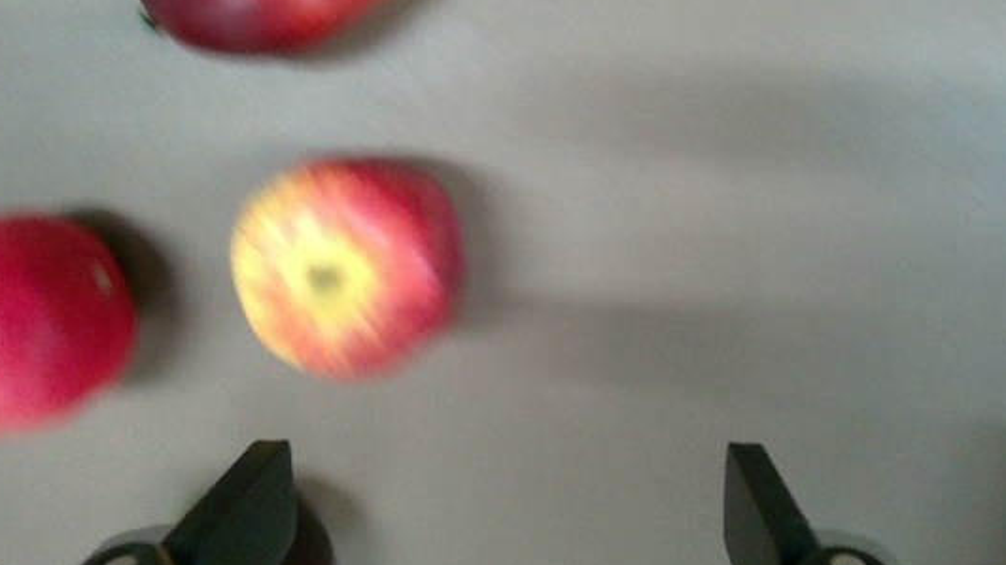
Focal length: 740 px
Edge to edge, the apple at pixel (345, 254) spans 69 mm.
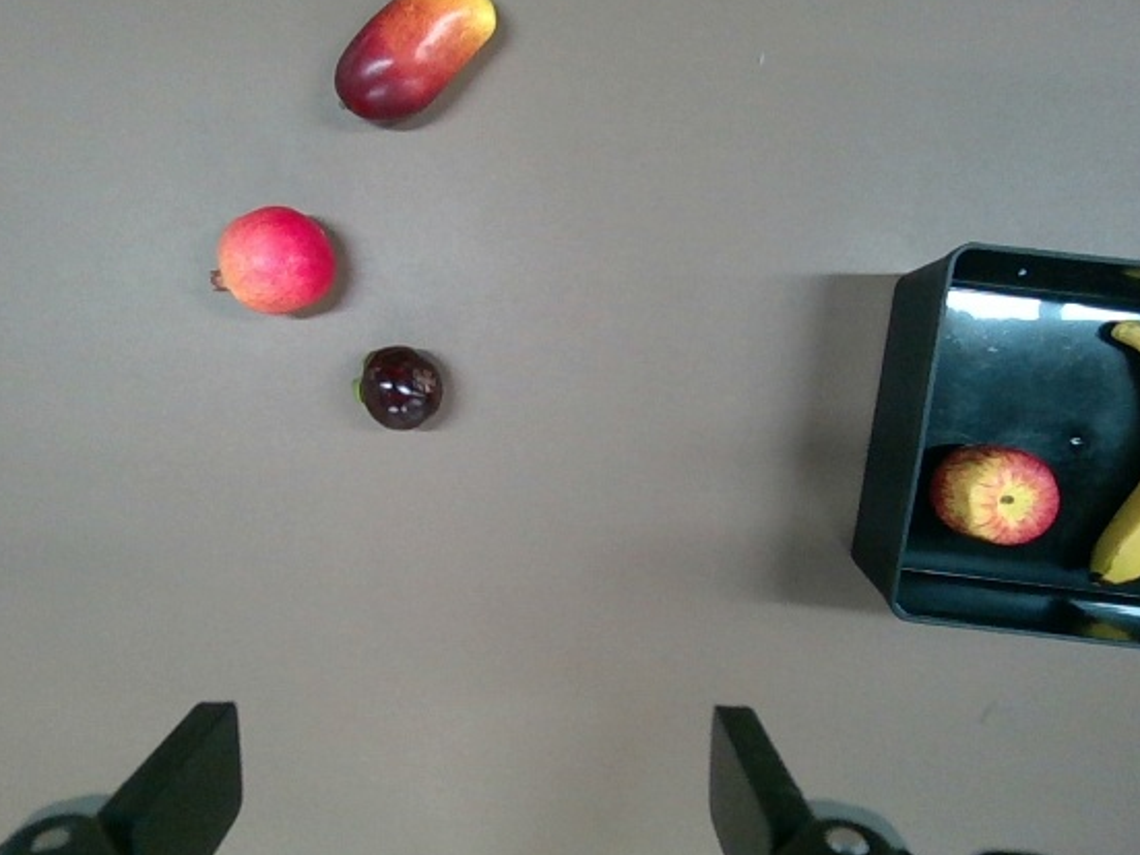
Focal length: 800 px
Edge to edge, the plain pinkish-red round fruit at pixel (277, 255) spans 79 mm.
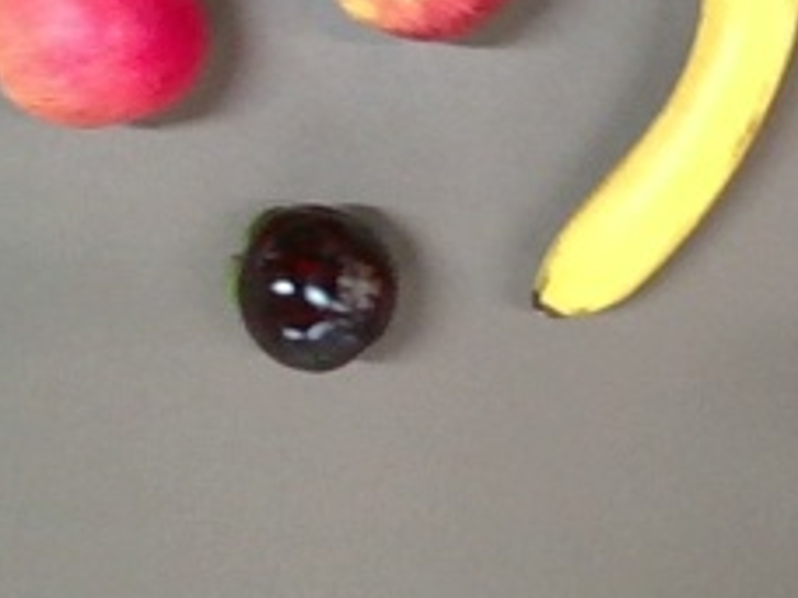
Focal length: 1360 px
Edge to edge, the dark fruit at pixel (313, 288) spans 59 mm.
